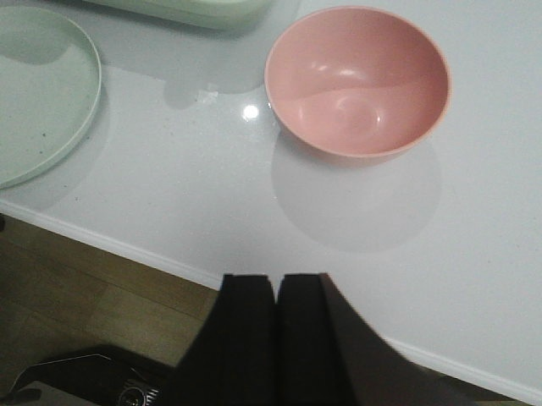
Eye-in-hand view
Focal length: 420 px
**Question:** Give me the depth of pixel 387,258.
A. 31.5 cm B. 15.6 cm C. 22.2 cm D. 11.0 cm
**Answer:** A

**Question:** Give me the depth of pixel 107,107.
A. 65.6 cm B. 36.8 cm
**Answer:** B

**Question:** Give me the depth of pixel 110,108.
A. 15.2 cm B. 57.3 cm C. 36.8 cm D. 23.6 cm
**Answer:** C

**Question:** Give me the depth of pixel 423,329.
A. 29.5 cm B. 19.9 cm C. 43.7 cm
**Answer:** A

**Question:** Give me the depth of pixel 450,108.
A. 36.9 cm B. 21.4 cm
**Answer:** A

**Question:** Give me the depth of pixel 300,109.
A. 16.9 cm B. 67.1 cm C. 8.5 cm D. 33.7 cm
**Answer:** D

